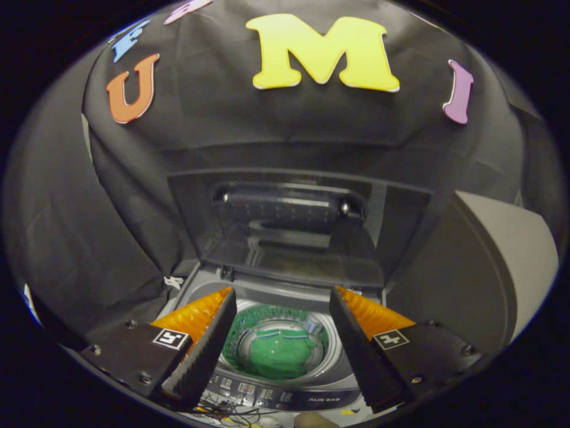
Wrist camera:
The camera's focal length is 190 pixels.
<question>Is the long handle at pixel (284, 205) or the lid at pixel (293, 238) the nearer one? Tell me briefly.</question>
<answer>The long handle is closer to the camera.</answer>
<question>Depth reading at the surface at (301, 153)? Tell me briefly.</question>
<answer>Roughly 50 centimeters.</answer>
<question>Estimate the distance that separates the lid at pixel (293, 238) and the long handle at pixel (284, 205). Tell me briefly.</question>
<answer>7 centimeters or so.</answer>
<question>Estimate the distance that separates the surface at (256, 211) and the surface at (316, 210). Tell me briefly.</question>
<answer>Roughly 8 centimeters in a straight line.</answer>
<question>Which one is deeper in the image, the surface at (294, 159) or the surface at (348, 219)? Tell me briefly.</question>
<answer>The surface at (294, 159) is further.</answer>
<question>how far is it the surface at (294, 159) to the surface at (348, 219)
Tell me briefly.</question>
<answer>Just about 34 centimeters.</answer>
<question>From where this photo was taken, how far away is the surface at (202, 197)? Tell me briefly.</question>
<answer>I'd estimate 26 centimeters.</answer>
